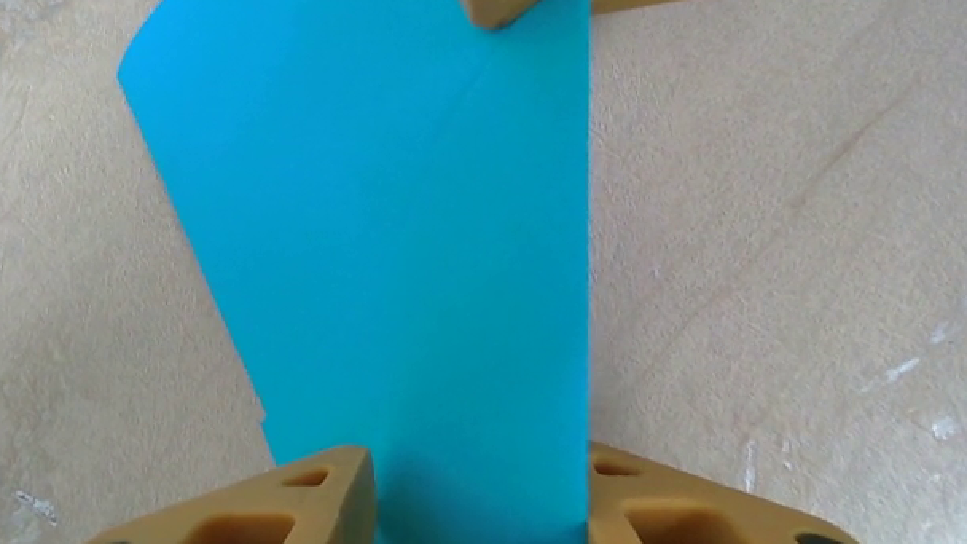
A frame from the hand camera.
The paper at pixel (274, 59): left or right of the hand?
left
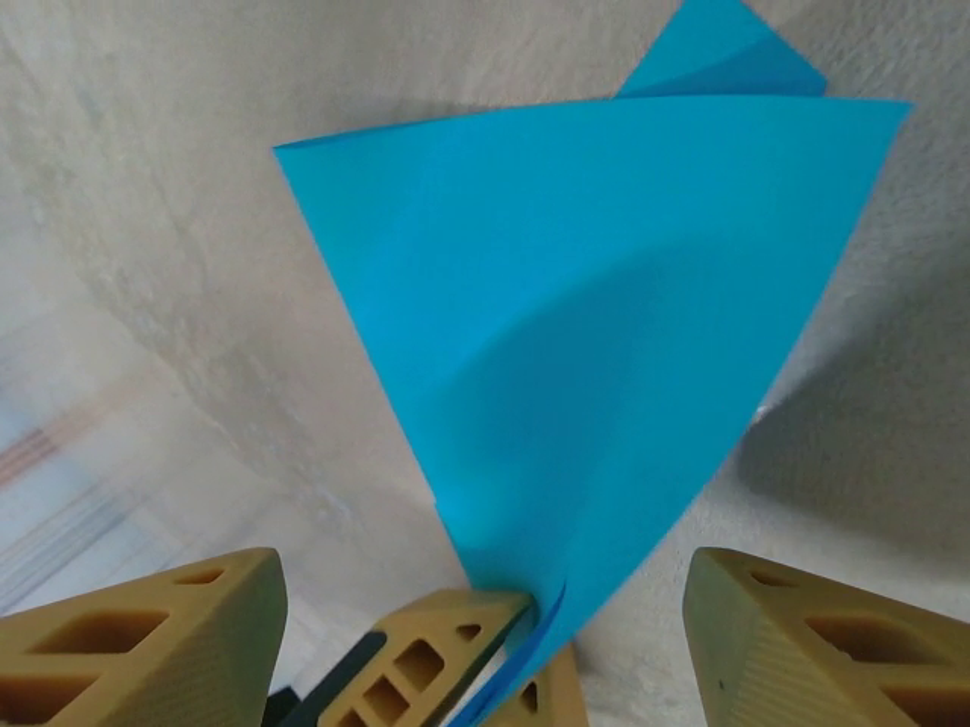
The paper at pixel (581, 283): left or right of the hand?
right
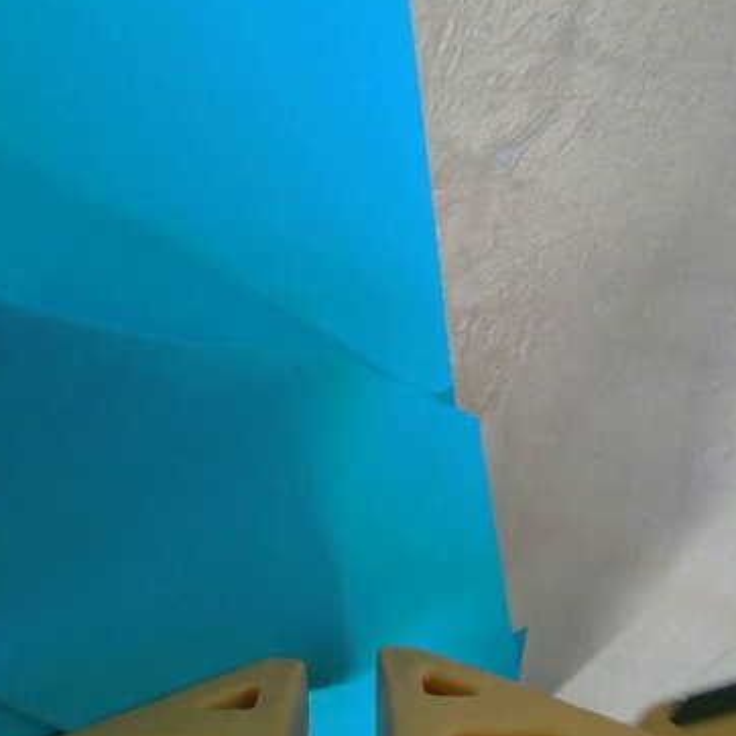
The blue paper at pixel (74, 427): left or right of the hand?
left
